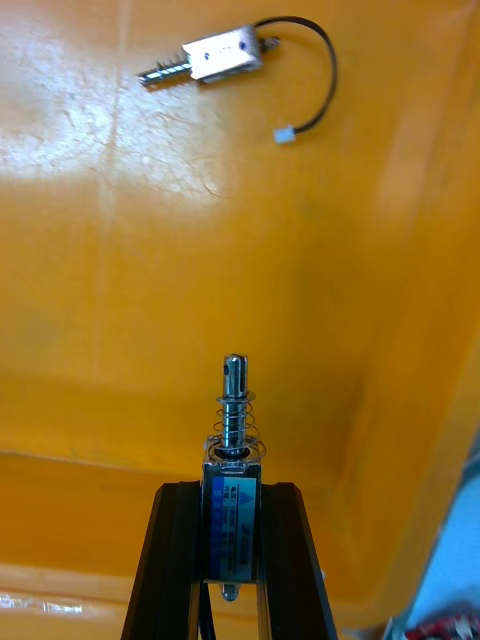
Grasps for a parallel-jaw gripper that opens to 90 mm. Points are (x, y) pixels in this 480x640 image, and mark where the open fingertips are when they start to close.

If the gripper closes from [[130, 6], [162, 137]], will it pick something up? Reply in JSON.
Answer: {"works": false, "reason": "slips"}

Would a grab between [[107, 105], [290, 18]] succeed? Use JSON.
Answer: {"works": true}

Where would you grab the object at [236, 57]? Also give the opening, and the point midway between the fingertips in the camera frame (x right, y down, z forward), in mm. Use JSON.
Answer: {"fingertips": [[188, 21], [208, 112]], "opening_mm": 37, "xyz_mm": [-14, -108, 174]}

